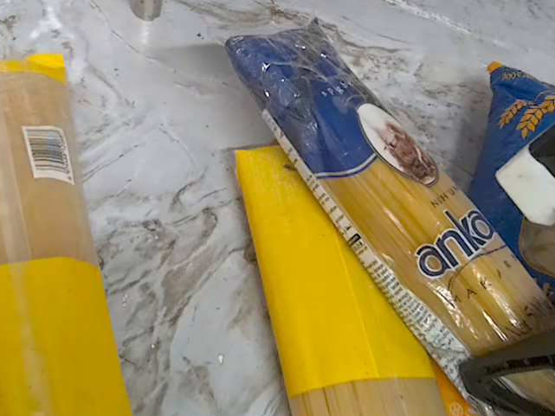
- What's the depth of the point at column 402, row 115 in this frame, in mm? Roughly is fine.
- It's 447 millimeters away.
- Which is closer to the camera if you compare the point at column 24, row 346 and the point at column 119, row 144?
- The point at column 24, row 346 is closer to the camera.
- Quick check: how far is the point at column 305, row 78 from the point at column 24, row 346, in mm? Roughly is fine.
- It comes to 205 millimeters.
- Looking from the camera, how much further away is the point at column 143, row 4 than the point at column 431, row 236, in mm? Roughly is fine.
- by 92 millimeters
- From the camera's point of view, is the point at column 305, row 78 or the point at column 174, row 44 farther away?
- The point at column 174, row 44, I'd say.
